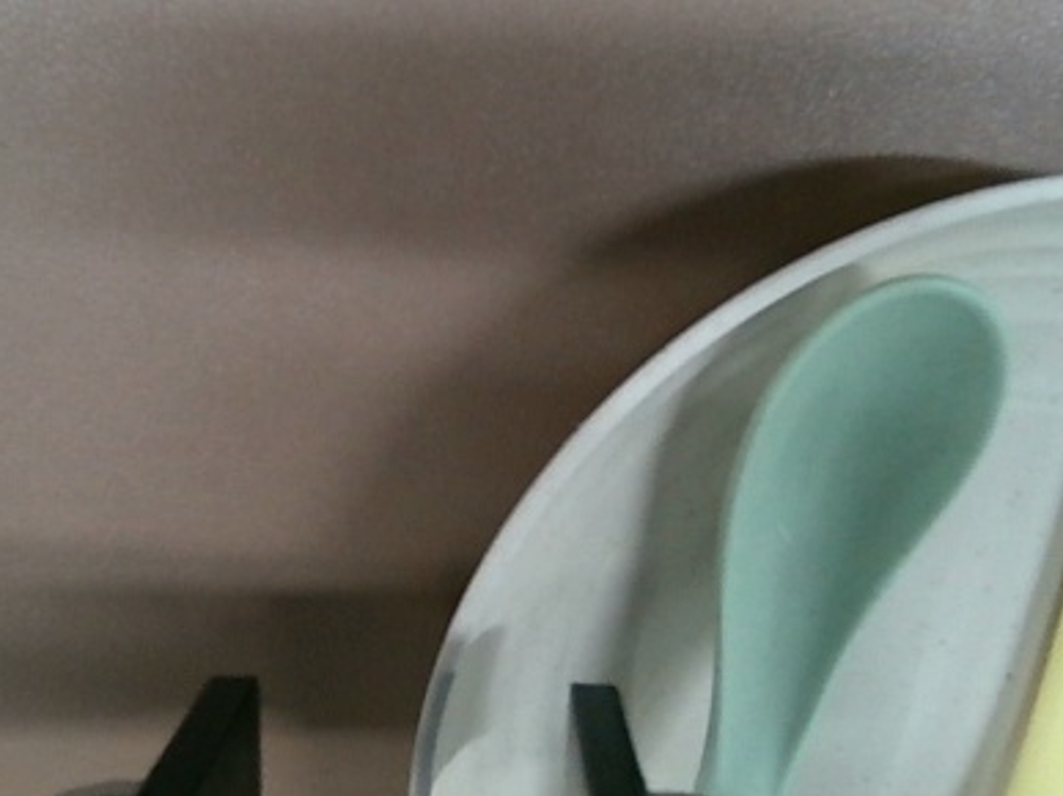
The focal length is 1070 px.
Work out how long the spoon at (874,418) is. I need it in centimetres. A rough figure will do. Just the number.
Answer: 8
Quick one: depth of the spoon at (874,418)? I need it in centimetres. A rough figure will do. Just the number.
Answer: 16
